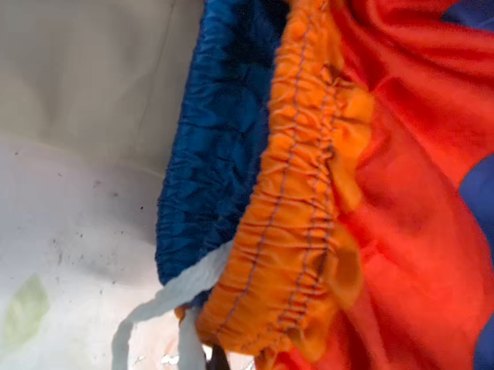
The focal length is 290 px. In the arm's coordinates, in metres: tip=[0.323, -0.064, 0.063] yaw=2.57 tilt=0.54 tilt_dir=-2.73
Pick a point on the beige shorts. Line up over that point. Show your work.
Beige shorts: at (3, 42)
Where the gripper would land: (168, 293)
Offset right in the image ≈ -0.067 m
Offset up in the image ≈ 0.104 m
Image right, in the arm's axes = (cos(yaw), sin(yaw)) = (cos(2.57), sin(2.57)) = (-0.841, 0.541)
Image up, in the arm's axes = (-sin(yaw), cos(yaw)) = (-0.541, -0.841)
Move = offset right · image right + offset up · image up = -0.067 · (-0.841, 0.541) + 0.104 · (-0.541, -0.841) = (0.000, -0.124) m
Target = tip + move = (0.323, -0.064) + (0.000, -0.124) = (0.323, -0.188) m
Distance to move = √(0.000² + (-0.124)²) = 0.124 m
Lined up before the move (within 0.02 m)? 0.124 ≥ 0.02, so no
